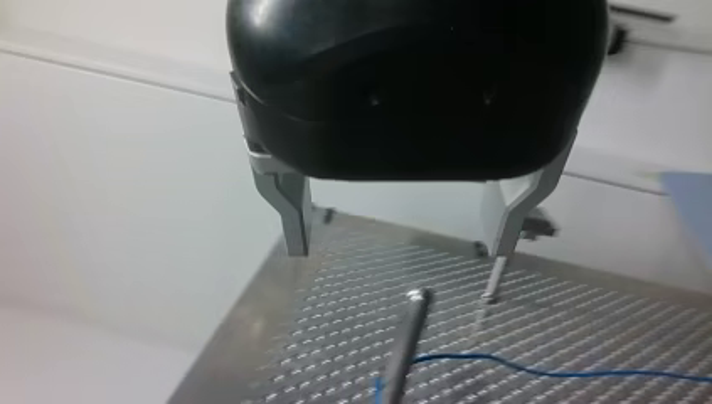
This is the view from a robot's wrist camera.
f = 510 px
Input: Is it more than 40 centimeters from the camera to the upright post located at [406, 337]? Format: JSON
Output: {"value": false}
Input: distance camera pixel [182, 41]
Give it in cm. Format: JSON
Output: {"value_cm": 125.8}
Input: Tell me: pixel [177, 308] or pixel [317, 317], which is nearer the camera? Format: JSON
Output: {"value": "pixel [317, 317]"}
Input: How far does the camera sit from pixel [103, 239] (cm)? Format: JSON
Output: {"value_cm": 129.8}
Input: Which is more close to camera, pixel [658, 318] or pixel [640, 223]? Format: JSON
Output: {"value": "pixel [658, 318]"}
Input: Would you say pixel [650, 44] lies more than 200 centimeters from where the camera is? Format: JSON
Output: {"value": false}
